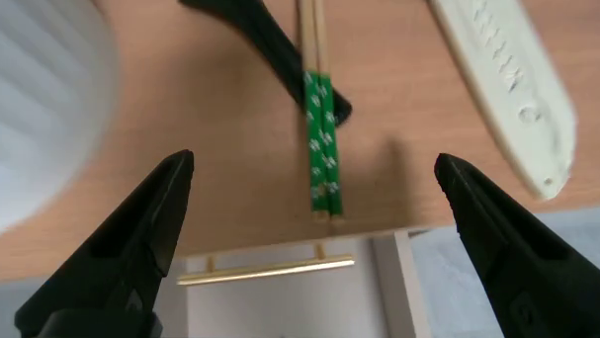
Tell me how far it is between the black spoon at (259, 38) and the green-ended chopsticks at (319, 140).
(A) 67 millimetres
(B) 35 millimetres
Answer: A
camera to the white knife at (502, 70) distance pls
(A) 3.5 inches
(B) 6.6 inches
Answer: B
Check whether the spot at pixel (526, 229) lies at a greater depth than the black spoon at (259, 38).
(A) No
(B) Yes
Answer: A
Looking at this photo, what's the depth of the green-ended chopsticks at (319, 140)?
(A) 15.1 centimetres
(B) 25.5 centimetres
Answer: A
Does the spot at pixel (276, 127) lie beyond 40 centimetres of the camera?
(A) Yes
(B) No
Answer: B
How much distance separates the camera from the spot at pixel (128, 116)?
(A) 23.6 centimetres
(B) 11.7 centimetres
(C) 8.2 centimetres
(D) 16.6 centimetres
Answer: D
